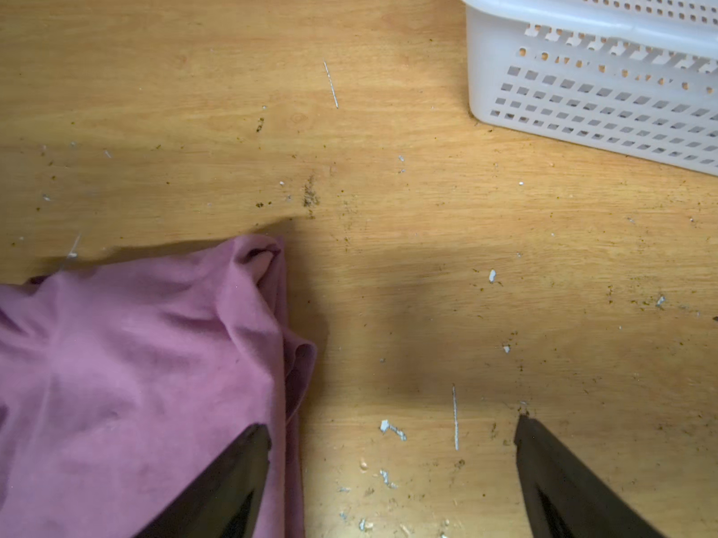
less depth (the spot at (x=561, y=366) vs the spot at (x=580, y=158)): The spot at (x=561, y=366)
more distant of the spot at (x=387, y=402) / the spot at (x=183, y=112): The spot at (x=183, y=112)
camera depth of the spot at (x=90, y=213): 23.5 centimeters
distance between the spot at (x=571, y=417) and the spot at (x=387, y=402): 10.8 centimeters
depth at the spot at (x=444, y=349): 18.6 centimeters
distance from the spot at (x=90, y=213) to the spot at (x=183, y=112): 10.1 centimeters
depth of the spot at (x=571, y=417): 16.8 centimeters
